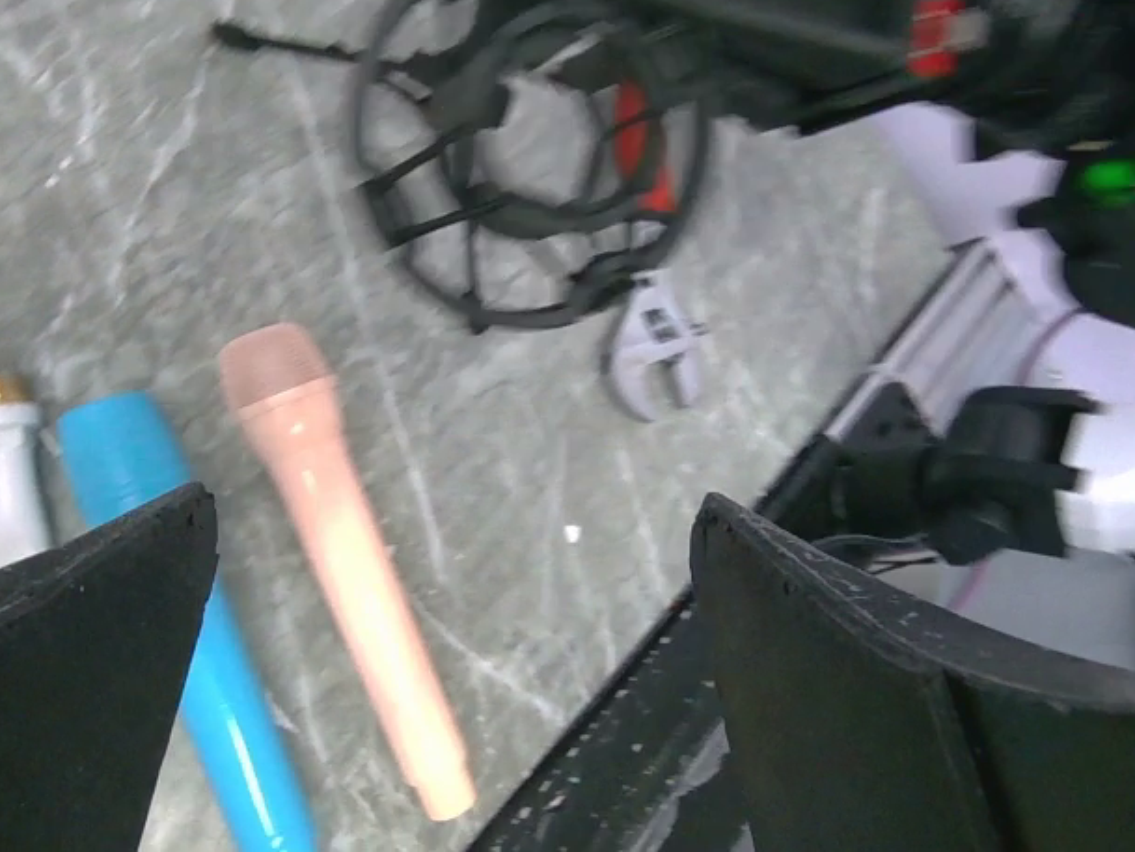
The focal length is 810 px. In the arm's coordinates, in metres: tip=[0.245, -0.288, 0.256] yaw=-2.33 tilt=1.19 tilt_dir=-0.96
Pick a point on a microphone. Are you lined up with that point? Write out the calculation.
Microphone: at (276, 377)
Where the gripper would land, going straight down: (225, 568)
Gap right in the picture ≈ 0.006 m
Gap up in the picture ≈ 0.076 m
Picture right, in the arm's axes = (cos(yaw), sin(yaw)) = (cos(-2.33), sin(-2.33)) = (-0.688, -0.725)
Picture up, in the arm's axes = (-sin(yaw), cos(yaw)) = (0.725, -0.688)
Move = gap right × picture right + gap up × picture up = 0.006 × (-0.688, -0.725) + 0.076 × (0.725, -0.688) = (0.051, -0.057) m
Target = tip + move = (0.245, -0.288) + (0.051, -0.057) = (0.296, -0.345) m
Length of the move = √(0.051² + (-0.057)²) = 0.076 m
Lined up (within 0.02 m)? 0.076 ≥ 0.02, so no
